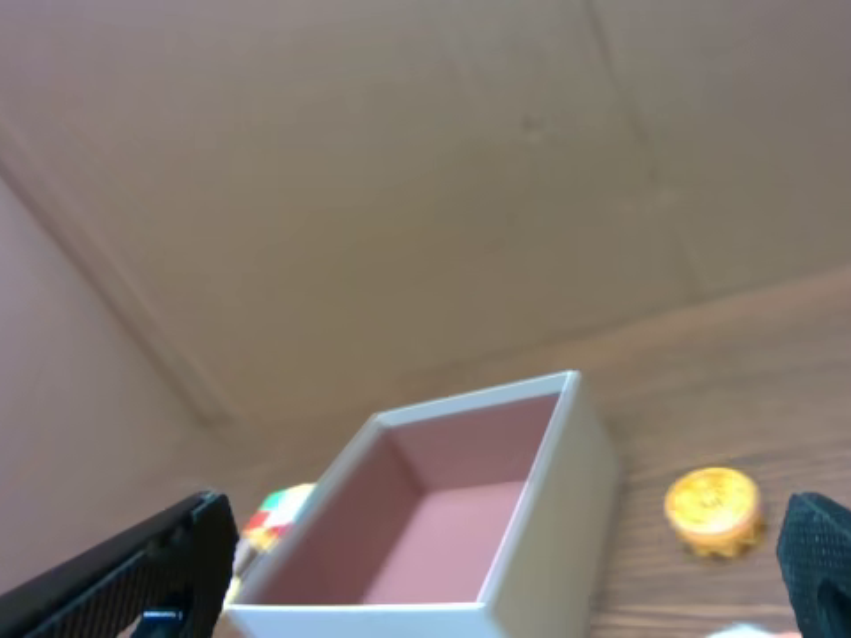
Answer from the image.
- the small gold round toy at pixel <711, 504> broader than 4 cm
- Yes
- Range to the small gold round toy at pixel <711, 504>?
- Approx. 33.7 cm
